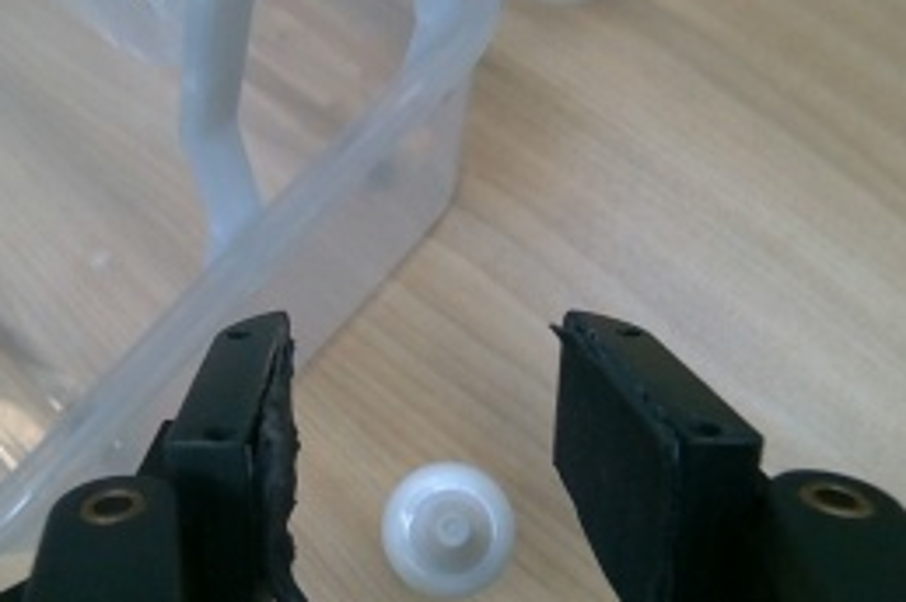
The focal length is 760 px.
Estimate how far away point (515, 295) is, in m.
0.24
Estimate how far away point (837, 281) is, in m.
0.23
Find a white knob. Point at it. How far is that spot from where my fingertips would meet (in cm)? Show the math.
Where the fingertips would meet: at (422, 363), depth: about 11.2 cm
White knob: at (463, 523), depth: about 16.8 cm
Forward = object depth - fingertip depth = 16.8 - 11.2 = 5.6 cm
Right of the fingertips: about 1.3 cm
Down from the fingertips: about 3.8 cm
Total distance = sqrt(forward^2 + right^2 + down^2) = sqrt(5.6^2 + 1.3^2 + 3.8^2) = 6.9 cm
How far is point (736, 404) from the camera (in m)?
0.22
